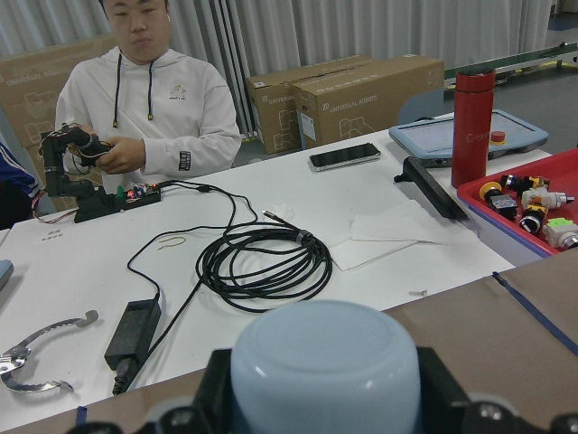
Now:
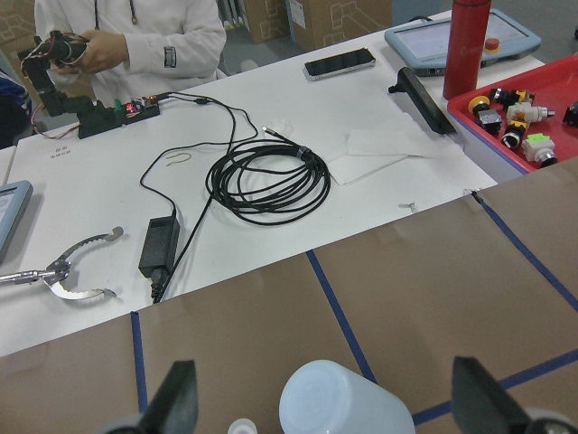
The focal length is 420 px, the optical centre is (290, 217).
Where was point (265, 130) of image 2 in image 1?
[265, 213]
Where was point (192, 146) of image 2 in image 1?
[188, 230]
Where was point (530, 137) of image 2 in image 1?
[551, 221]
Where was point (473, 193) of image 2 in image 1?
[495, 275]
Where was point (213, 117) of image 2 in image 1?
[213, 203]
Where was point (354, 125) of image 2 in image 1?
[358, 211]
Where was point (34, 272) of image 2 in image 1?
out of view
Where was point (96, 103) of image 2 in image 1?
[97, 188]
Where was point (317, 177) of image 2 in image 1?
[317, 262]
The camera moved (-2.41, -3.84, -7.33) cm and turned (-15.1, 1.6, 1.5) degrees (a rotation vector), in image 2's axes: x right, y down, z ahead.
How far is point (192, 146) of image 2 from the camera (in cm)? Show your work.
In image 1: (188, 230)
Lens distortion: small
Without the rotation = (188, 230) rotated by (15.1, -1.6, -1.5) degrees = (171, 120)
Parallax in y = 120 - 146 = -26 px
Pixels from centre = 120 - 217 = -97 px
Depth = (focal length * move down - pixels from centre * move ahead) / parallax = (420 * (-3.84) - (-97) * (-7.33)) / (-26) = (-1612.8 - 711.01) / (-26) = -2323.81 / (-26) = 89.4 cm
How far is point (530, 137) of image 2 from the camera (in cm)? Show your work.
In image 1: (551, 221)
Lens distortion: small
Without the rotation = (551, 221) rotated by (15.1, -1.6, -1.5) degrees = (542, 102)
Parallax in y = 102 - 137 = -35 px
Pixels from centre = 102 - 217 = -115 px
Depth = (focal length * move down - pixels from centre * move ahead) / parallax = (420 * (-3.84) - (-115) * (-7.33)) / (-35) = (-1612.8 - 842.95) / (-35) = -2455.75 / (-35) = 70.2 cm
